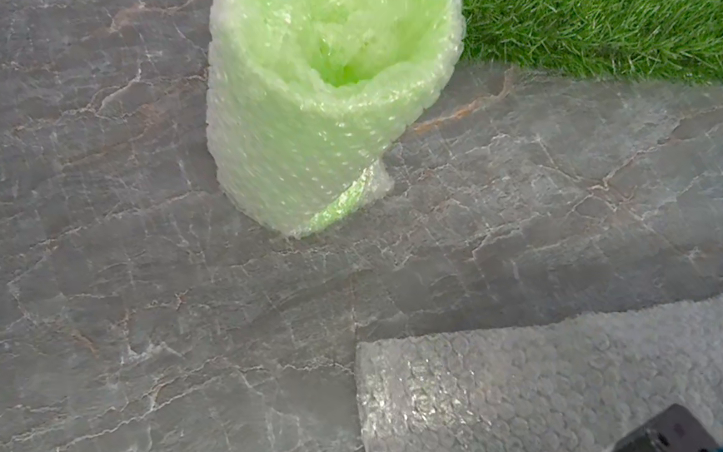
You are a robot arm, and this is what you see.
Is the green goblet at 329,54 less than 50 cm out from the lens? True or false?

True.

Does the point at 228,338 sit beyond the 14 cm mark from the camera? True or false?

True.

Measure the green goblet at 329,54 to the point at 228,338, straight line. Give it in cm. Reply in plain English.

They're about 16.9 cm apart.

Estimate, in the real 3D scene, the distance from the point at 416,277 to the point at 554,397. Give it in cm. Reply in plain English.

They're about 10.3 cm apart.

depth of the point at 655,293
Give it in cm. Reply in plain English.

It's 36.1 cm away.

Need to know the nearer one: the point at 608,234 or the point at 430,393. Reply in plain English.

The point at 430,393 is the nearer one.

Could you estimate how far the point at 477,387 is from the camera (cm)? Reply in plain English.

It's about 32.8 cm away.

